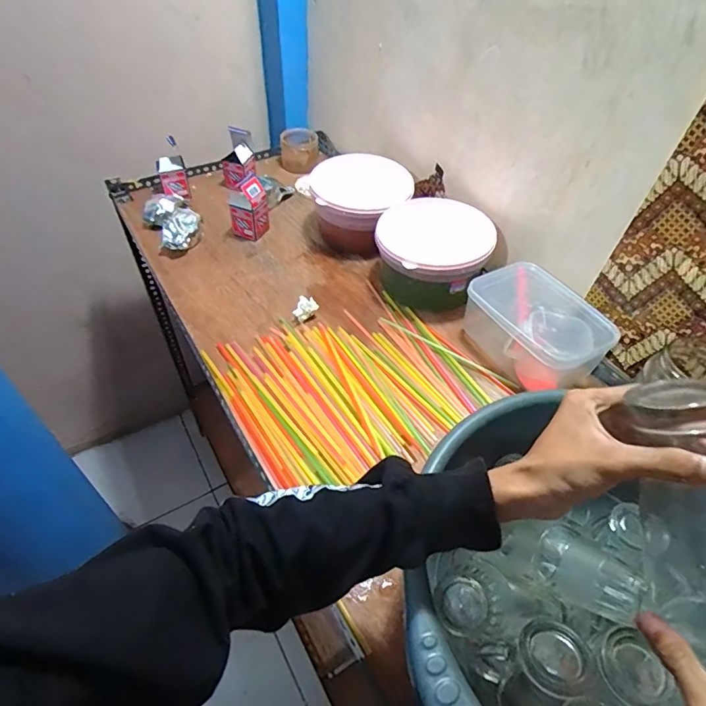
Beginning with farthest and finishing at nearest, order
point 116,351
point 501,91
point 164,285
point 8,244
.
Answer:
1. point 116,351
2. point 8,244
3. point 164,285
4. point 501,91

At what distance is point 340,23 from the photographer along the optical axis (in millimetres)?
973

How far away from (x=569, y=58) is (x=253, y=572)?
0.68 meters

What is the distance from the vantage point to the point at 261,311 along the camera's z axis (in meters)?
0.79

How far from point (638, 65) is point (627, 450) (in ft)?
1.60

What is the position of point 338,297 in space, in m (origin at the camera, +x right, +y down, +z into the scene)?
(-0.026, -0.097, 0.817)

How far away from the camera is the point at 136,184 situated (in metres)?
1.04

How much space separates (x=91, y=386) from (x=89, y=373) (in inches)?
1.99

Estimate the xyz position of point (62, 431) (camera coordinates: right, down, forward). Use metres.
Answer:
(-0.960, 0.261, 1.544)

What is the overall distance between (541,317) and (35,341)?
133.9 centimetres

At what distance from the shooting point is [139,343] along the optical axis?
1396mm

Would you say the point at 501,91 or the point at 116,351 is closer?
the point at 501,91

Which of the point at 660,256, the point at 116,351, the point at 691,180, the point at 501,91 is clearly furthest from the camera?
the point at 116,351

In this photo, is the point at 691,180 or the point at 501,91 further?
the point at 501,91

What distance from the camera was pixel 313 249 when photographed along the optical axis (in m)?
0.92

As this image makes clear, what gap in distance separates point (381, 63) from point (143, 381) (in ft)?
3.78

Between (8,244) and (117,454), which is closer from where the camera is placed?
(8,244)

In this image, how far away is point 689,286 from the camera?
57.1 centimetres

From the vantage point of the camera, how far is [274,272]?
86.2 centimetres

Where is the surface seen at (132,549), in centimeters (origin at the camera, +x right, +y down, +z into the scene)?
(-15.2, 13.6, 32.3)

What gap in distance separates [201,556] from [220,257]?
66.8 cm

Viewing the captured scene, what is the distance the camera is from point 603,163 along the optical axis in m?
0.61

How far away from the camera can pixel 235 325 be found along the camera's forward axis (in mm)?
761
